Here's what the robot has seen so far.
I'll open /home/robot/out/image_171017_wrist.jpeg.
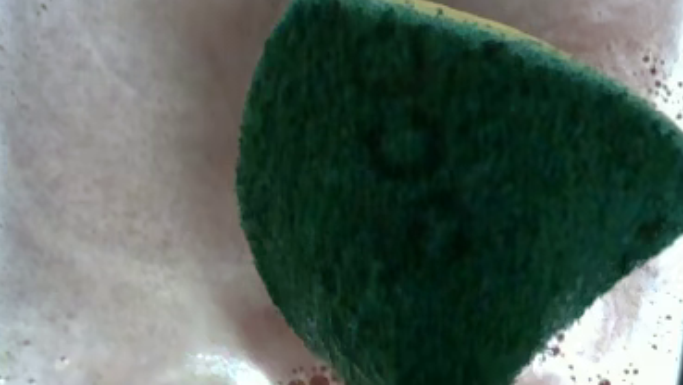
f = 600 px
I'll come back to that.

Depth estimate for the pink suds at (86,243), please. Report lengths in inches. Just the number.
5.5
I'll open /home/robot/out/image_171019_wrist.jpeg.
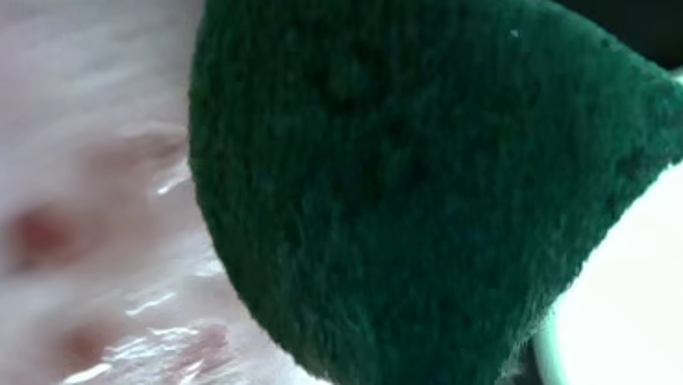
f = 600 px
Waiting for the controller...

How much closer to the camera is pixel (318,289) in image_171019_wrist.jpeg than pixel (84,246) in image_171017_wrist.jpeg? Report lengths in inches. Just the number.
2.4
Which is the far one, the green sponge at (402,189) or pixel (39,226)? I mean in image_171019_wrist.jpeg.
pixel (39,226)
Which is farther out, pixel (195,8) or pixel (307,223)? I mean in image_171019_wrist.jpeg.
pixel (195,8)
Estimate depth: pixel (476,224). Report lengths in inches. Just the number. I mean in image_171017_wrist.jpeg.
2.9
